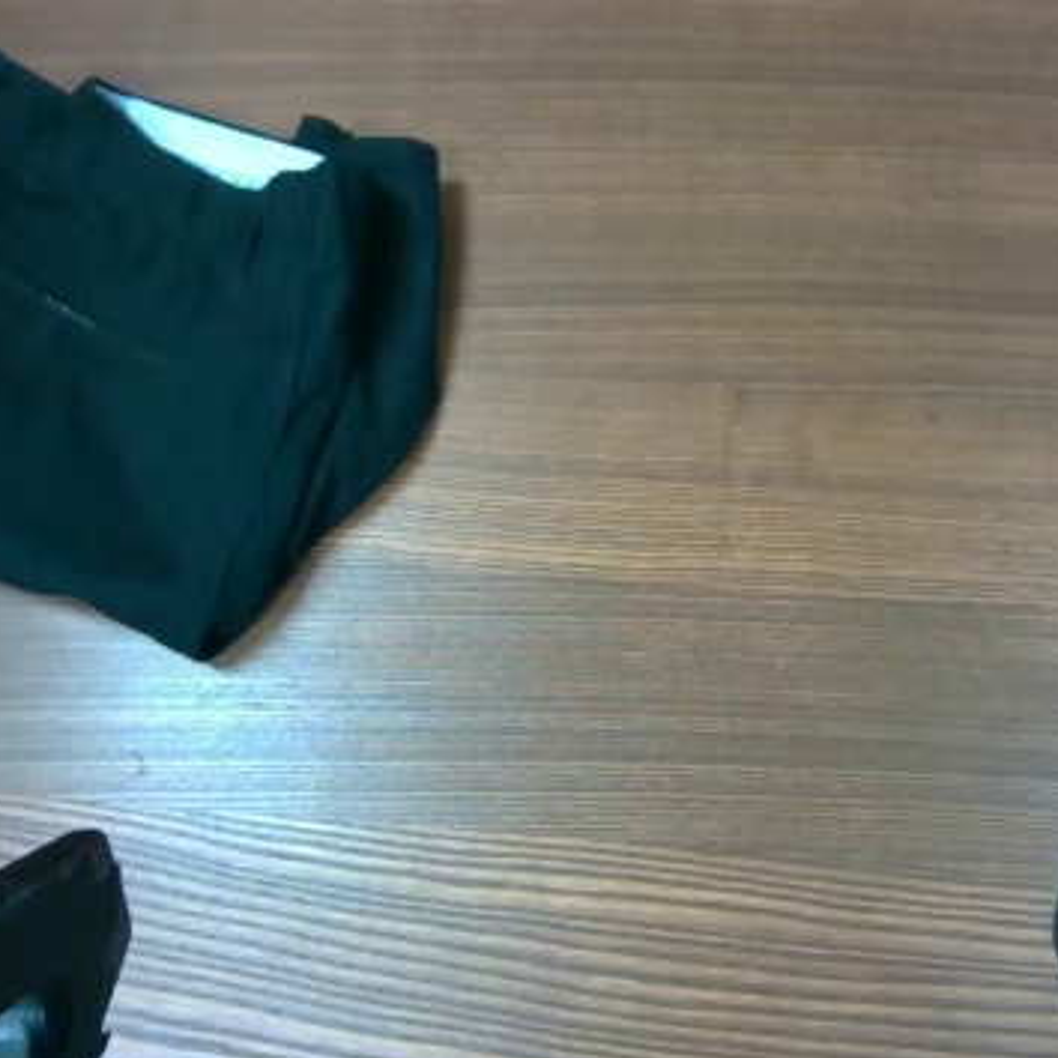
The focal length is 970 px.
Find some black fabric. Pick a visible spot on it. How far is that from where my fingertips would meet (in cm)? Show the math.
Where the fingertips would meet: pixel (589, 883), depth: about 9.5 cm
Black fabric: pixel (91, 390), depth: about 46.0 cm
Forward = object depth - fingertip depth = 46.0 - 9.5 = 36.5 cm
Right of the fingertips: about -24.1 cm
Down from the fingertips: about -10.6 cm
Distance = sqrt(forward^2 + right^2 + down^2) = sqrt(36.5^2 + (-24.1)^2 + (-10.6)^2) = 45.0 cm
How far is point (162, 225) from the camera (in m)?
0.478
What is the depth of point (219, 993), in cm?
40.7
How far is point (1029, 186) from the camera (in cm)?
51.1
